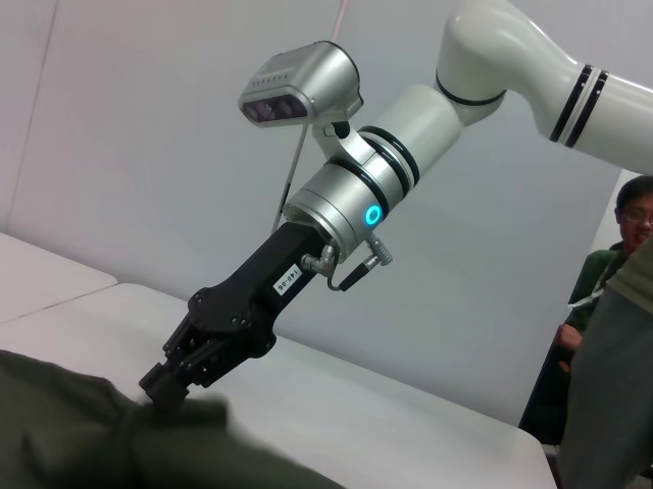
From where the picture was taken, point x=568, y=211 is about 759 mm away.
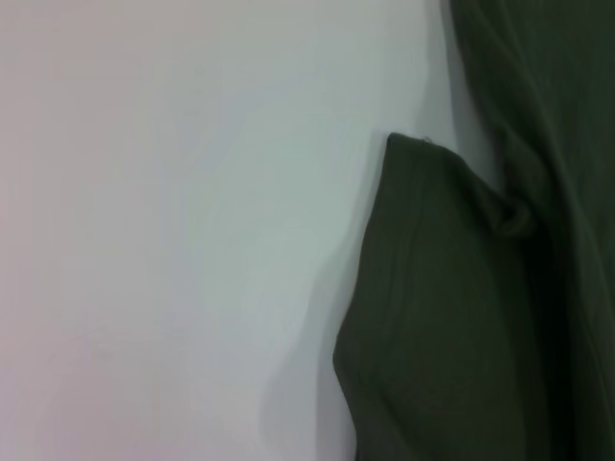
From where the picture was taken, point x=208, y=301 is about 202 mm away.
